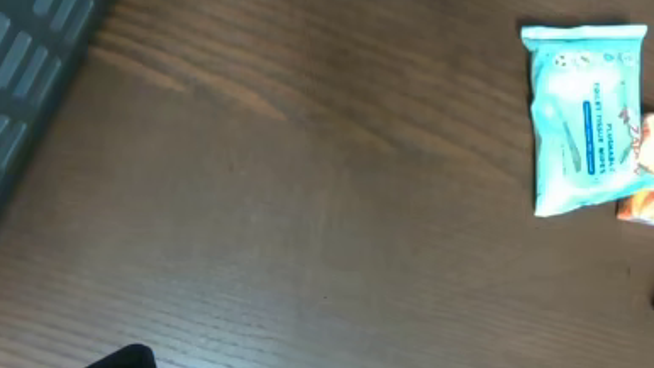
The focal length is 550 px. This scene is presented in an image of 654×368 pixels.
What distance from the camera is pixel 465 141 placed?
364mm

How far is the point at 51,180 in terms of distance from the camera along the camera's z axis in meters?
0.35

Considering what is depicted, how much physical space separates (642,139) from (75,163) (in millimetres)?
357

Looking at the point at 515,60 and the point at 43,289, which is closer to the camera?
the point at 43,289

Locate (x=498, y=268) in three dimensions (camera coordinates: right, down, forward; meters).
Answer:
(0.116, 0.057, 0.359)

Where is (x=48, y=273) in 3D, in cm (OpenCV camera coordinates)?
(-15.7, 5.1, 34.3)

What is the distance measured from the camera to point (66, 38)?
31.7 cm

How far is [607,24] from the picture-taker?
0.38 m

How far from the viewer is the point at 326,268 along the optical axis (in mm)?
353

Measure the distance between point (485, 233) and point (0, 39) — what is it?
0.28m

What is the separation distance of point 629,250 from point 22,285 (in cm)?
38.7

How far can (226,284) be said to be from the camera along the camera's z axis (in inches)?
13.71

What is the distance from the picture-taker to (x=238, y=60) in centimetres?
35.8

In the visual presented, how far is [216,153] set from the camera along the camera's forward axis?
35.3 cm

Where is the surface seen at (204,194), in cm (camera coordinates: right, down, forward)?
(-7.3, 0.6, 35.1)

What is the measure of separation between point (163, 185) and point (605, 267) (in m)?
0.30

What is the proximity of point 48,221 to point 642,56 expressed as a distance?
1.343 ft

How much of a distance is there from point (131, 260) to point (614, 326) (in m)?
0.32

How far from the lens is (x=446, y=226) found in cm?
36.0
